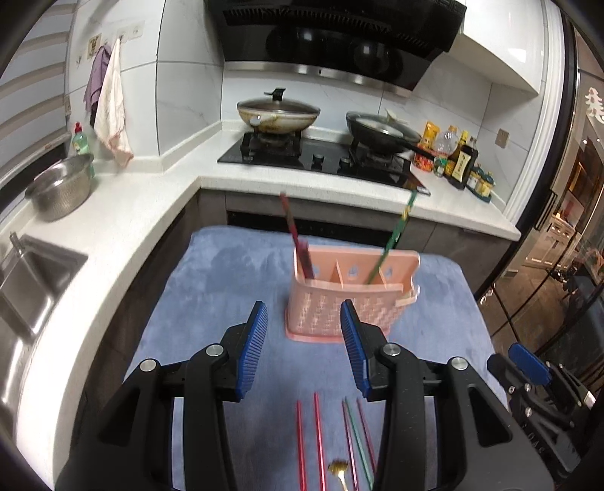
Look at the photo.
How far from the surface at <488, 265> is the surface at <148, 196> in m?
1.355
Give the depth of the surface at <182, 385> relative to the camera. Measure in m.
0.063
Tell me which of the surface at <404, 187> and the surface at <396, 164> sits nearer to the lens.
surface at <404, 187>
